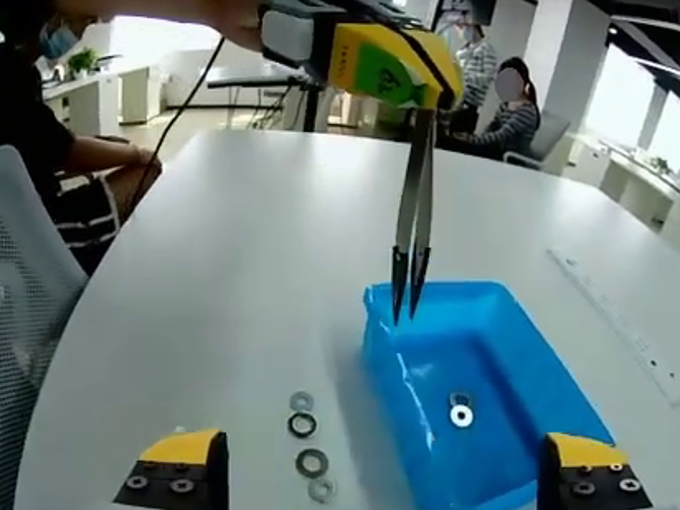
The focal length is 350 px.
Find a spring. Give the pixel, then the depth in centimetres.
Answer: no spring in this image
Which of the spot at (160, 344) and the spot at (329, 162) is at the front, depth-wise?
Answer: the spot at (160, 344)
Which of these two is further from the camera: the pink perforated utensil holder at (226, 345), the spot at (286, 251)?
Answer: not in view
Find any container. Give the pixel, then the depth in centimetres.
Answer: (517, 448), 18.9 cm
